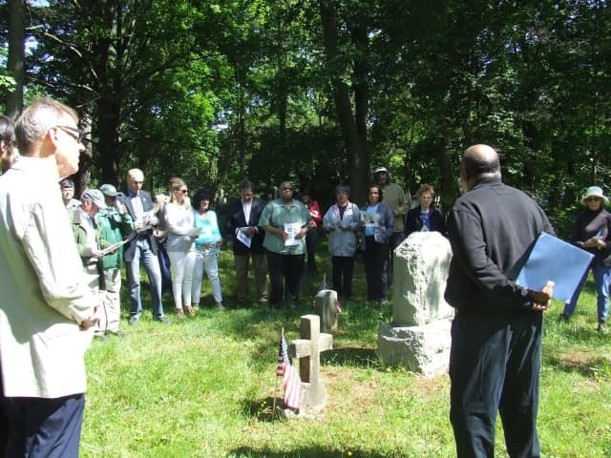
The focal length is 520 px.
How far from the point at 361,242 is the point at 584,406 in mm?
4710

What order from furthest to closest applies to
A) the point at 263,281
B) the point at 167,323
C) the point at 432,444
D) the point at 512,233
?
1. the point at 263,281
2. the point at 167,323
3. the point at 432,444
4. the point at 512,233

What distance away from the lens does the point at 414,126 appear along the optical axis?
75.6ft

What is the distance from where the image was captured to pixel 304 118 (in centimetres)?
3003

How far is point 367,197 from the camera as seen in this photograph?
1421 centimetres

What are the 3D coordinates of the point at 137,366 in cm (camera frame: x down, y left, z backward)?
(143, 174, -537)

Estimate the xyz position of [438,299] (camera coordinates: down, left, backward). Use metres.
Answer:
(0.78, -1.48, -5.76)

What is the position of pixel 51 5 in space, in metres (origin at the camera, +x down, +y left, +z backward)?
(-6.68, 7.59, -15.45)

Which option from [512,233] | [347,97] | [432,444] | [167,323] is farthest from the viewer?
[347,97]

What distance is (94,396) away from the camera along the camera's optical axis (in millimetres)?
4738

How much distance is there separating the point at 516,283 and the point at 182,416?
2962 millimetres

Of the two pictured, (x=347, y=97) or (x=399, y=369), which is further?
(x=347, y=97)

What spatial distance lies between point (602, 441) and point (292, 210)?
18.0 feet

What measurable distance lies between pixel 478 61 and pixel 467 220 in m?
13.3

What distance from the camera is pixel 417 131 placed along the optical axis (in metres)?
23.9

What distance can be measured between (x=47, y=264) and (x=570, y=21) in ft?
53.9

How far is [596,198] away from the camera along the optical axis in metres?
7.53

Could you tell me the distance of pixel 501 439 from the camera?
13.3 ft

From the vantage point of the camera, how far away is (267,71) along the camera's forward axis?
2362 cm

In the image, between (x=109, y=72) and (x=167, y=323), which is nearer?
(x=167, y=323)

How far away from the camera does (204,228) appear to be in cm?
853

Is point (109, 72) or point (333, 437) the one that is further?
point (109, 72)

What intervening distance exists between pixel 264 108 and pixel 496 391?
22019mm
